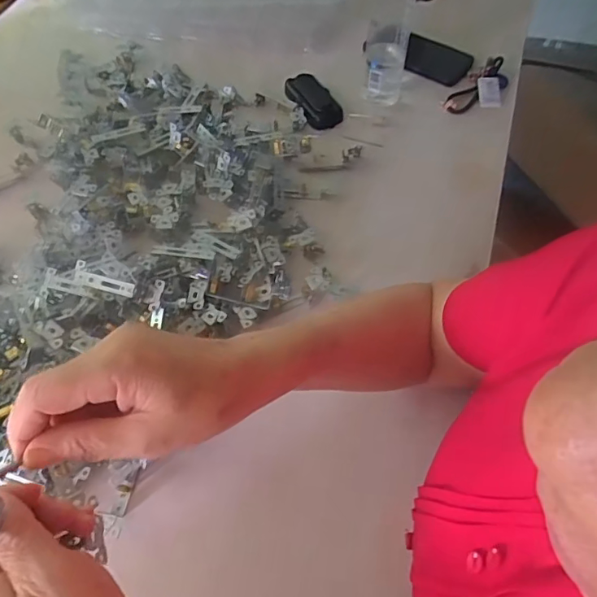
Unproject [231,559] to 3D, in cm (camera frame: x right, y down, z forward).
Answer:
(-6.0, 23.3, 42.7)

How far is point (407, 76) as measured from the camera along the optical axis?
75.4 centimetres

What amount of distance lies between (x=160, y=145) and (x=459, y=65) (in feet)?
1.566

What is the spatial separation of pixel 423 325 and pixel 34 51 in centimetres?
78.3

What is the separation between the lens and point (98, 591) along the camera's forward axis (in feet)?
0.829

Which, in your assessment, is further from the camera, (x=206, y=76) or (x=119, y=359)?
(x=206, y=76)

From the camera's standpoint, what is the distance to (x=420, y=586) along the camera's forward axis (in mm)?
320

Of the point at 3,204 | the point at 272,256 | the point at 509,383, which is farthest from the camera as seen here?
the point at 3,204

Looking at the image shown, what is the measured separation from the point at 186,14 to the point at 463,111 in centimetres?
46.2

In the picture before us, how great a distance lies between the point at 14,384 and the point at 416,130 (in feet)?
1.985

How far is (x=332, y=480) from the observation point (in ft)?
1.517

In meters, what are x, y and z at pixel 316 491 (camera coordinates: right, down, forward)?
(0.018, 0.186, 0.459)

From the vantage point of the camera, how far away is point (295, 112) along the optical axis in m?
0.696

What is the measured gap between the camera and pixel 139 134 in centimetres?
65.4

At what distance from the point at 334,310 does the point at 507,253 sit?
0.783 m

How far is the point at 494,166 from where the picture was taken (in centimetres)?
66.1

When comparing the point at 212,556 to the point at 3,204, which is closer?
the point at 212,556

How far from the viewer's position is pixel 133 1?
76.5cm

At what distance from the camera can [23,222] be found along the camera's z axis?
62.9cm

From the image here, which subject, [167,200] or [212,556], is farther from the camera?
[167,200]

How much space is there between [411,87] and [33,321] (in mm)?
628

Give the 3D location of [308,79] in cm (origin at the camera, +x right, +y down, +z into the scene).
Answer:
(1.6, -33.9, 74.5)

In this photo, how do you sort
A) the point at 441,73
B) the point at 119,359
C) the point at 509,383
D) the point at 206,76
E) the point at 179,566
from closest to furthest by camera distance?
1. the point at 119,359
2. the point at 509,383
3. the point at 179,566
4. the point at 441,73
5. the point at 206,76
